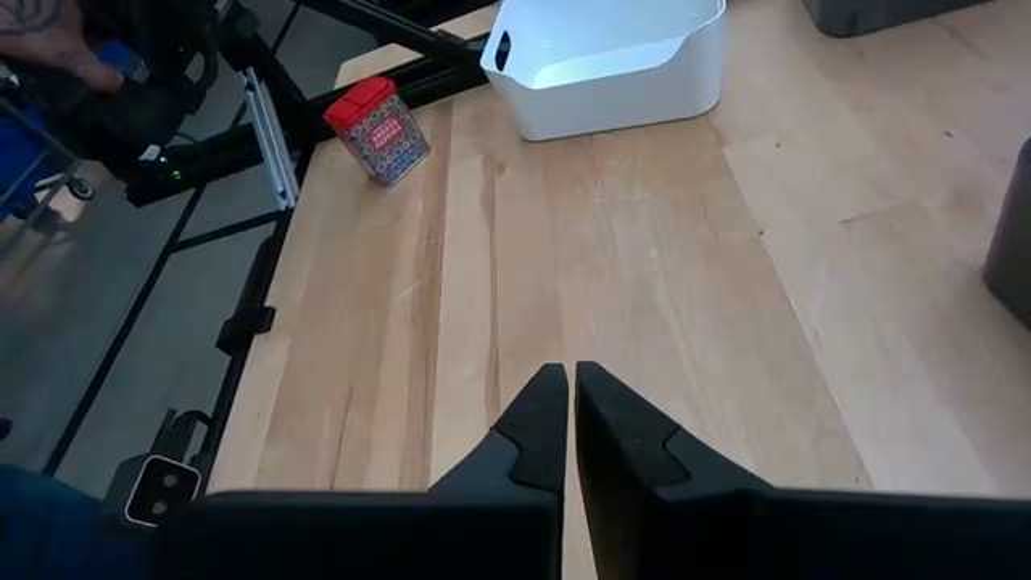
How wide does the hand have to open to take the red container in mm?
89 mm
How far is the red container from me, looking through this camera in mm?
481 mm
